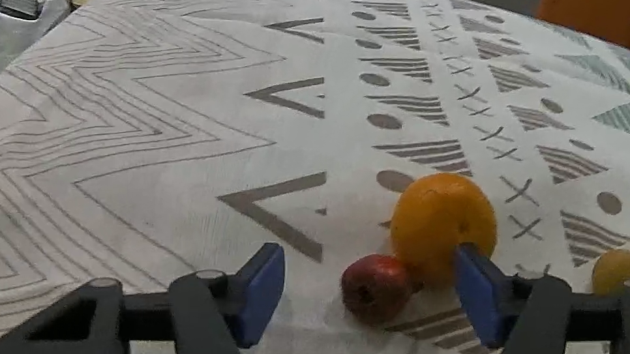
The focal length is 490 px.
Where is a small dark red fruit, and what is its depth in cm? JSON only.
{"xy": [377, 283], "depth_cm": 15.9}
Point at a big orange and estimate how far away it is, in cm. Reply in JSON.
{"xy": [443, 210], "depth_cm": 17.0}
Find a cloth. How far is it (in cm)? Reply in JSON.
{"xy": [222, 107], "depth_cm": 23.7}
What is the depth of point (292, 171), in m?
0.209
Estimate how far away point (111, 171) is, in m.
0.184
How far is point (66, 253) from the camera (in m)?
0.149
